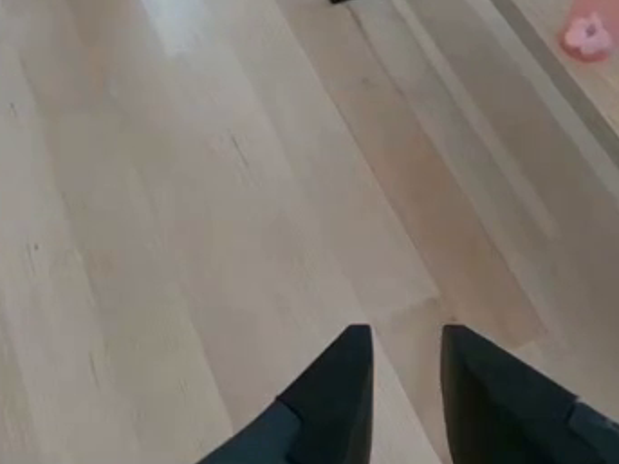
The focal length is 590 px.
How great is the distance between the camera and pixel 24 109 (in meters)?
0.410

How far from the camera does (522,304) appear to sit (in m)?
0.348

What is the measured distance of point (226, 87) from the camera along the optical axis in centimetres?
42.2

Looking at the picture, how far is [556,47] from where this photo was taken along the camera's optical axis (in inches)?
9.67

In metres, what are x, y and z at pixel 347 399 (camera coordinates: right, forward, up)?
(0.005, 0.074, -0.021)

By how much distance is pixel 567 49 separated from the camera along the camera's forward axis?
0.243 m

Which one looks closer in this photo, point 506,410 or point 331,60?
point 506,410

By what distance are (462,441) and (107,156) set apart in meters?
0.351

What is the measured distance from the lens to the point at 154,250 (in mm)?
363

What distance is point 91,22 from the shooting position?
1.471 feet

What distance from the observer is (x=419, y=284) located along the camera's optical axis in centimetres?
35.3

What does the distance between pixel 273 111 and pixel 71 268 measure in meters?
0.167

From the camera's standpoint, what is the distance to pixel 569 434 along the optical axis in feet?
0.208

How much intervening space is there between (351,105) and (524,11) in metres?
0.174

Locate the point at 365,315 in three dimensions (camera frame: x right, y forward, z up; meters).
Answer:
(0.033, 0.344, -0.049)

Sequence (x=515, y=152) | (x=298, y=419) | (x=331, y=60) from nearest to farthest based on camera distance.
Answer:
1. (x=298, y=419)
2. (x=515, y=152)
3. (x=331, y=60)

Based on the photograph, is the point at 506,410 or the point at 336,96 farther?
the point at 336,96

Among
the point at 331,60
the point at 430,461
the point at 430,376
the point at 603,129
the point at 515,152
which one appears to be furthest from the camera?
the point at 331,60

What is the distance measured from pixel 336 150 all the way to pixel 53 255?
7.42 inches

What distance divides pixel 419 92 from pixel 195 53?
0.165 meters

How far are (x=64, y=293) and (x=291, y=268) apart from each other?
133 mm

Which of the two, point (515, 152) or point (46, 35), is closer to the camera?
point (515, 152)

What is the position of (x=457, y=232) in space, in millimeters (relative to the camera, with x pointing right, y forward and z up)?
(95, 370, 0)
